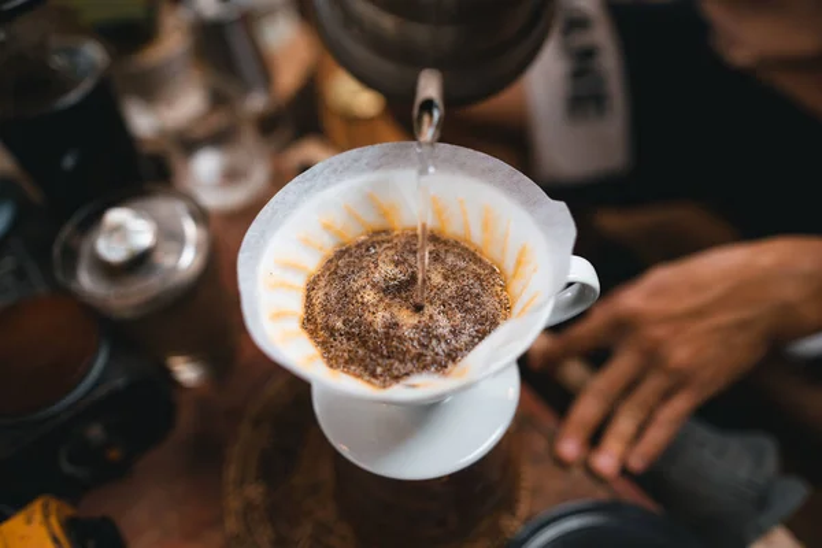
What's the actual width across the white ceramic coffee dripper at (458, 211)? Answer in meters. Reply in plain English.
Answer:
Measured across, the white ceramic coffee dripper at (458, 211) comes to 0.120m.
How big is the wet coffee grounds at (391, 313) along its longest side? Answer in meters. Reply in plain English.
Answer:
The longest visible dimension of the wet coffee grounds at (391, 313) is 0.073m.
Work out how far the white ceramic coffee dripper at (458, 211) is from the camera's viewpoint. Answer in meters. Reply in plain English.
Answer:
In this image, the depth of the white ceramic coffee dripper at (458, 211) is roughly 0.317m.
